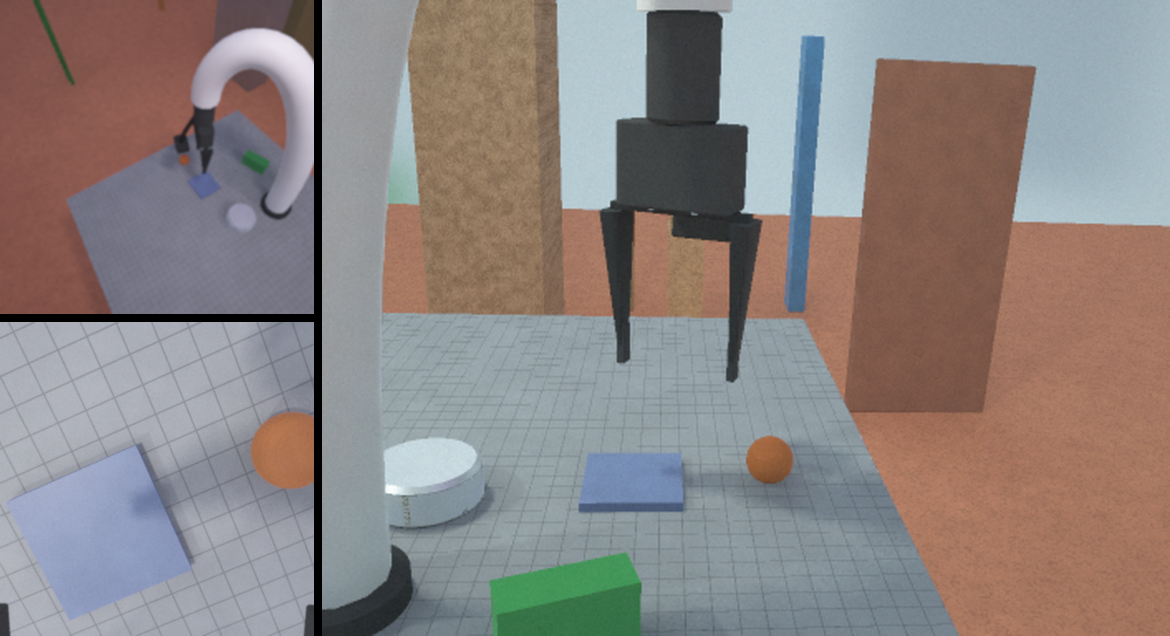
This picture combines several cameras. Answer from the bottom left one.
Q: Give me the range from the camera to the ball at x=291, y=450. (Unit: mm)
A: 157 mm or so.
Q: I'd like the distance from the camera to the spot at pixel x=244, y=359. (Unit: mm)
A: 186 mm.
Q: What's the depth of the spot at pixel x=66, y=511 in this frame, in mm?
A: About 193 mm.
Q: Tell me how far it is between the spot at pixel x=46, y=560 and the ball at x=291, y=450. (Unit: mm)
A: It's about 147 mm.
